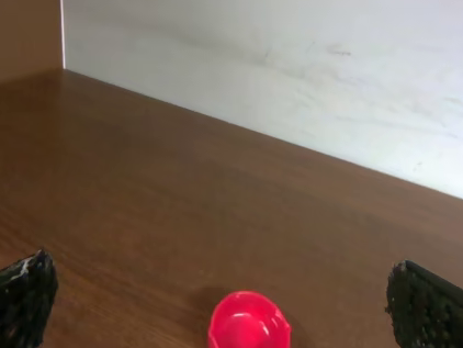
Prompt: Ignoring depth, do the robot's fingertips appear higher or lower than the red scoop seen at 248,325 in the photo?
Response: higher

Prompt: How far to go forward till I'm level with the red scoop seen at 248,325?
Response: 4.7 in

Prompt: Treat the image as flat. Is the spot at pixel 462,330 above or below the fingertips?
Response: below

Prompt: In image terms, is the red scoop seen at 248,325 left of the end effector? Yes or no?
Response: no

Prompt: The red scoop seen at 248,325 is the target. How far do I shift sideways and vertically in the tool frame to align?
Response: 0.6 in to the right, 6.9 in down

